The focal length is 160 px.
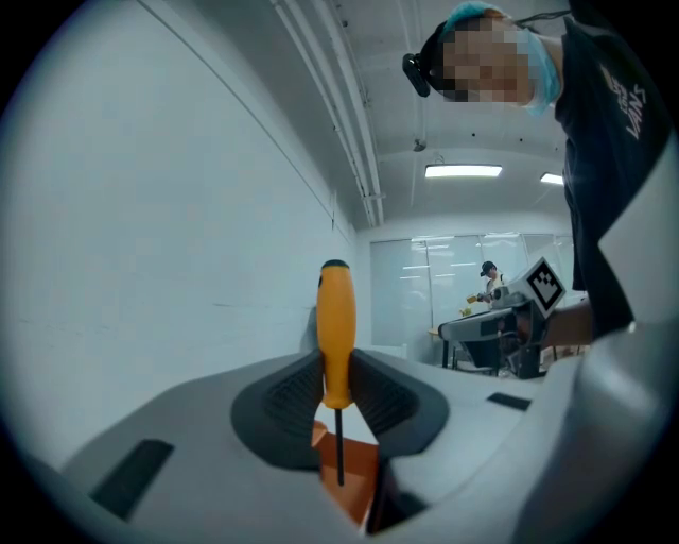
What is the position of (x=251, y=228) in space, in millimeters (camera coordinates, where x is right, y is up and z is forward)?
(-442, 220, 752)

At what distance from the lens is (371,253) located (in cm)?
316.7

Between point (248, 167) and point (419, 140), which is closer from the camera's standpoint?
point (248, 167)

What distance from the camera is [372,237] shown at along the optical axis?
3.220m

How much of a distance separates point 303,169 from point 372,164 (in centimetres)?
93.7

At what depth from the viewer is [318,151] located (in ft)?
5.546

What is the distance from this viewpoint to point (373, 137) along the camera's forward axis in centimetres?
180.1

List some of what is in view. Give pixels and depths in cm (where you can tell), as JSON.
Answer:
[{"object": "screwdriver", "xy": [335, 329], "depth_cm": 10.5}, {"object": "container", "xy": [359, 472]}]

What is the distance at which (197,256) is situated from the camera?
1.588 ft

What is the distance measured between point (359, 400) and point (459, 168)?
9.226 ft

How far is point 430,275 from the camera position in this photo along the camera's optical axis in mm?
2705

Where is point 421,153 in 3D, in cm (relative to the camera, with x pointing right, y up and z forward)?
(146.2, 206.2, 222.6)

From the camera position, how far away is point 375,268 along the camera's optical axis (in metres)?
3.066

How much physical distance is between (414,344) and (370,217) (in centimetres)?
247.1

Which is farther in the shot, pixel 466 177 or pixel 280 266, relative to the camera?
pixel 466 177

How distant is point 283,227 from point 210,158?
0.589 metres

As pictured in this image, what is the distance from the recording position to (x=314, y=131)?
1.575 metres

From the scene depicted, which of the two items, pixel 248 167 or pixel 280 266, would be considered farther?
pixel 280 266
